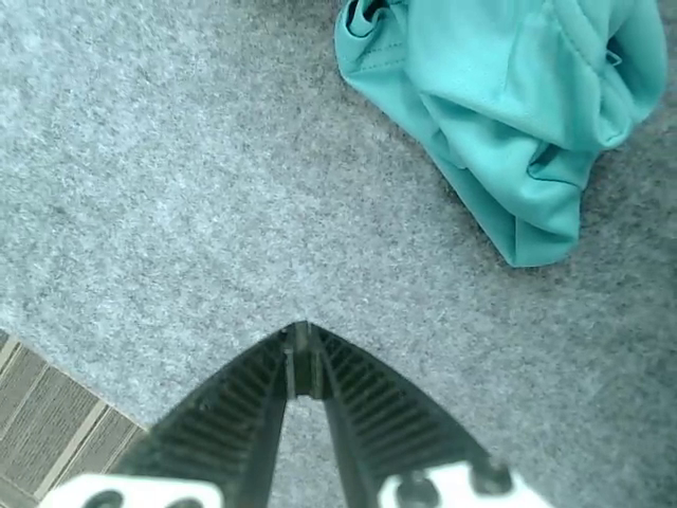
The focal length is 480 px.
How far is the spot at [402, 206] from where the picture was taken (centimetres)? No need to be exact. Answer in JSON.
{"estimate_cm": 23}
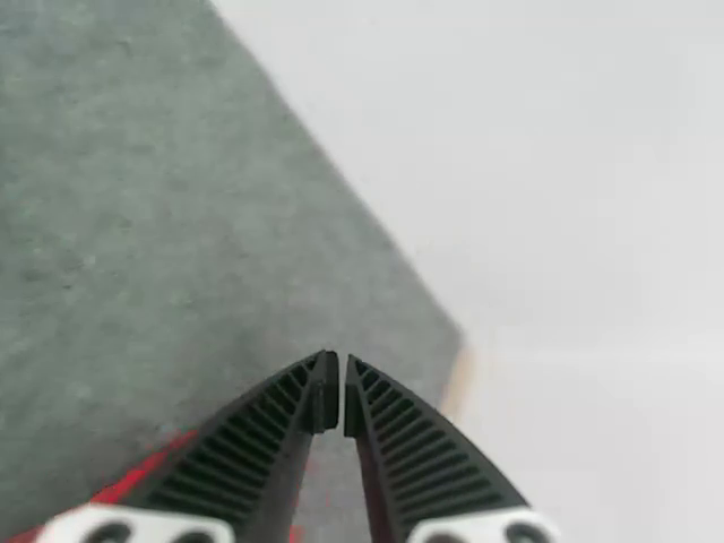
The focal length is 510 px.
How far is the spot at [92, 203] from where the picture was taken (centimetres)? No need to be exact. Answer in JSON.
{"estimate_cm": 33}
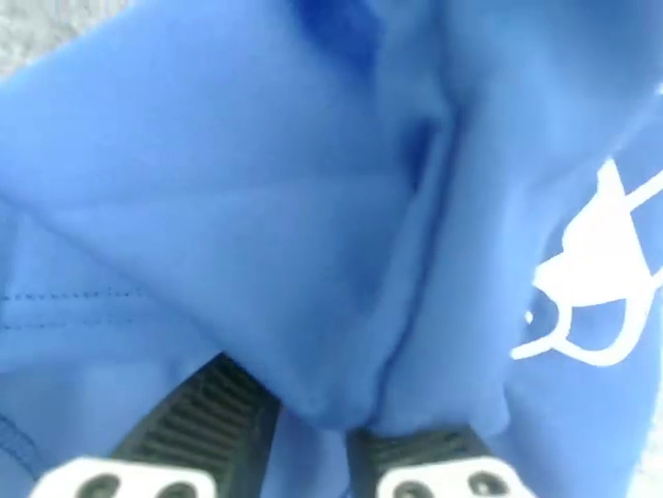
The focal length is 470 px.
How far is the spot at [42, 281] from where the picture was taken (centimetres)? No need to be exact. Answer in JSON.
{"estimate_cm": 12}
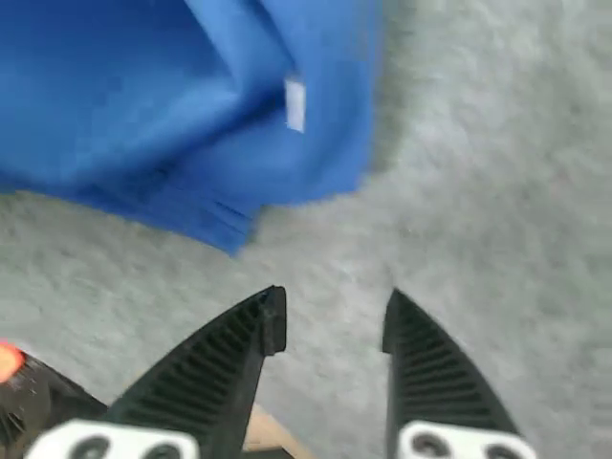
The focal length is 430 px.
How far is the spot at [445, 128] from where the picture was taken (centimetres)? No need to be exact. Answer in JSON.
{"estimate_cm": 18}
